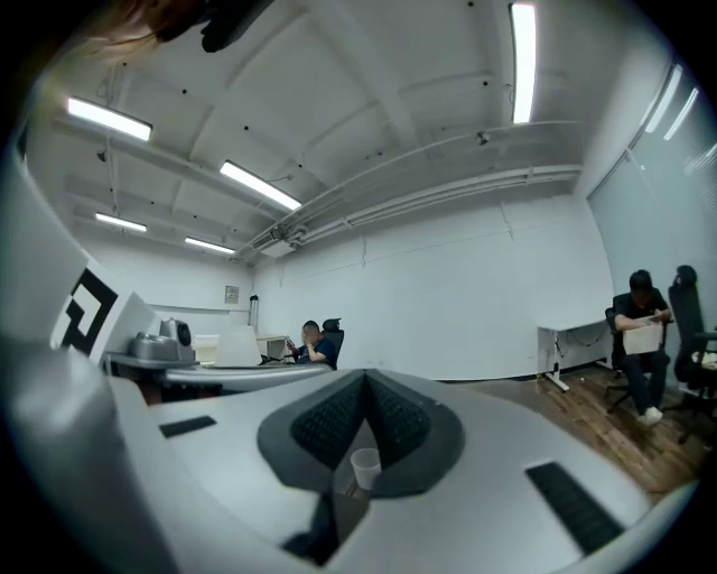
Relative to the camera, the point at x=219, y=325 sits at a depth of 3.89 m.
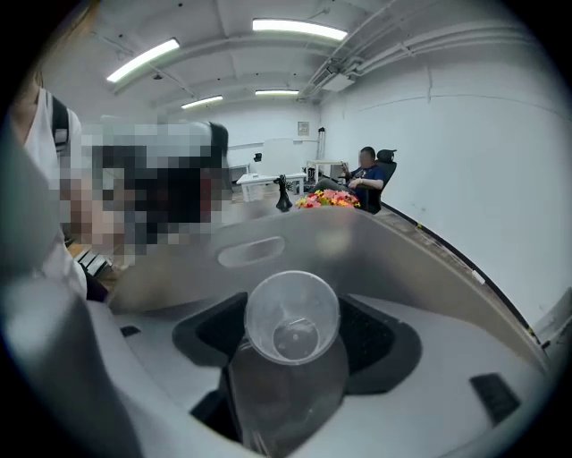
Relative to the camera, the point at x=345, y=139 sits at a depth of 3.30 m.
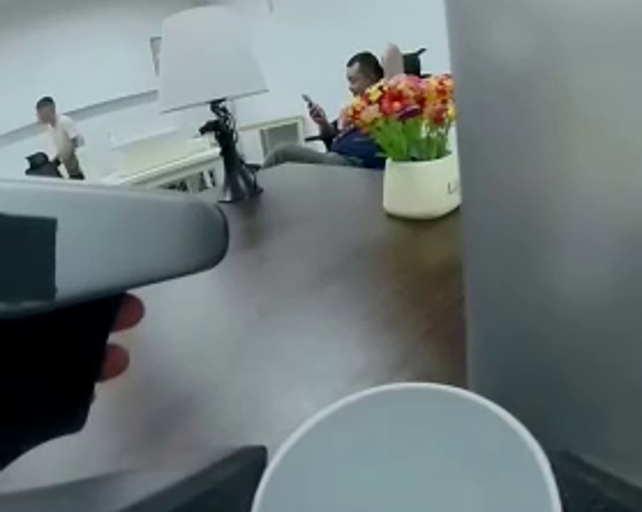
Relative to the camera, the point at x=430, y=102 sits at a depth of 0.41 m.
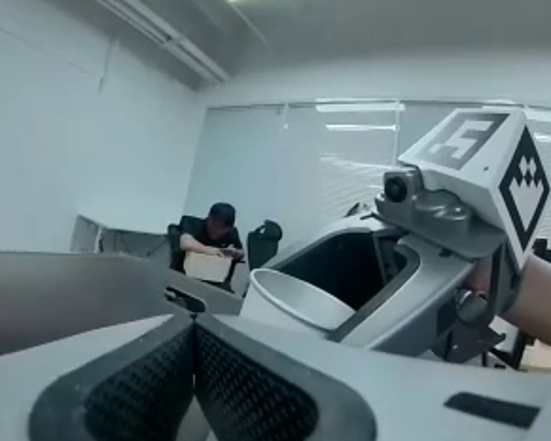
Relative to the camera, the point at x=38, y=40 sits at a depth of 1.55 m.
